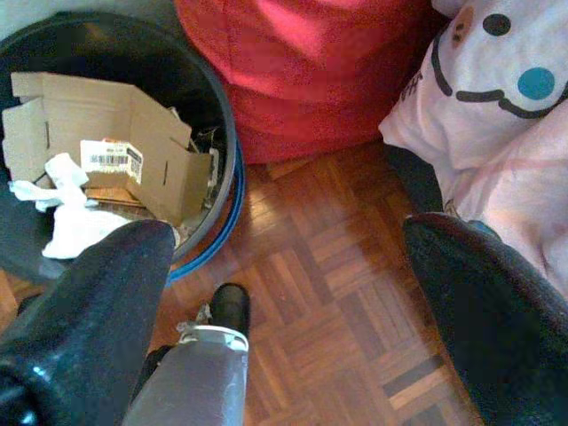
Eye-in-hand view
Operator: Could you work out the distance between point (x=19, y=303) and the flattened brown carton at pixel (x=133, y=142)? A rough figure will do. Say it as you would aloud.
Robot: sixteen inches
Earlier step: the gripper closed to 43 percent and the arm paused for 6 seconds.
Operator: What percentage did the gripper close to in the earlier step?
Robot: 43 percent
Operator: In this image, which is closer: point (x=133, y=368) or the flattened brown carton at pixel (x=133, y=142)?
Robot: point (x=133, y=368)
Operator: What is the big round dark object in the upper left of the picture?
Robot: It is a black bin with cardboard and other discarded items inside.
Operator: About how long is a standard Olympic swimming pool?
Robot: An Olympic swimming pool is 50 metres long.
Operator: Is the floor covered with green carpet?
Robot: No, it's wooden parquet.
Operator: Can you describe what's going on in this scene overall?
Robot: The camera looks down at a wooden parquet floor, with dark gripper fingers reaching in from the lower left and lower right. A black bin holding cardboard and crumpled white material stands at the left. Red fabric and a pale pink cloth with a printed design are at the top and right.
